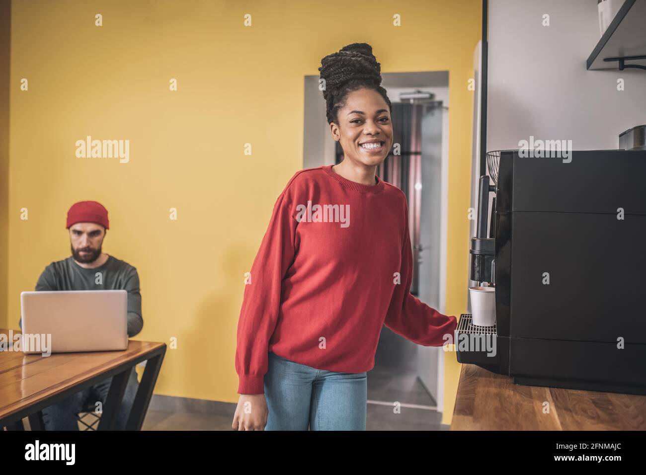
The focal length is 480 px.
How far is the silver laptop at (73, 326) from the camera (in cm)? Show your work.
Edges: (21, 322), (127, 321)
Real span: about 37.8 cm
Span in pixels = sqrt((127 - 21)^2 + (322 - 321)^2) = 106 px
Depth = focal length * real span / span in pixels = 480 * 37.8 / 106 = 171.2 cm
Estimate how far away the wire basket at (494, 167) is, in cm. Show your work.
Edges: (498, 150), (494, 184)
Real span: about 9.6 cm
Span in pixels = sqrt((498 - 494)^2 + (184 - 150)^2) = 34 px
Depth = focal length * real span / span in pixels = 480 * 9.6 / 34 = 135.5 cm
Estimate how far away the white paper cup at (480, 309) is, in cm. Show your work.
Edges: (481, 286), (483, 327)
Real span: about 9.7 cm
Span in pixels = sqrt((483 - 481)^2 + (327 - 286)^2) = 41 px
Depth = focal length * real span / span in pixels = 480 * 9.7 / 41 = 113.6 cm
